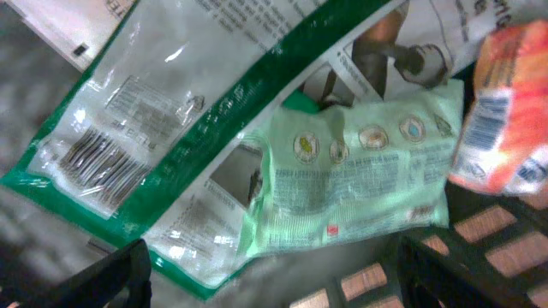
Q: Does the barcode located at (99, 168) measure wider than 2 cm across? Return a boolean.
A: true
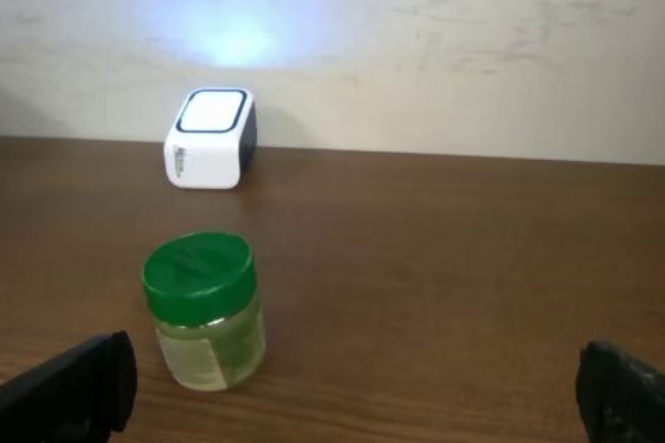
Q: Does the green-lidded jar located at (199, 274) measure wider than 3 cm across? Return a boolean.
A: true
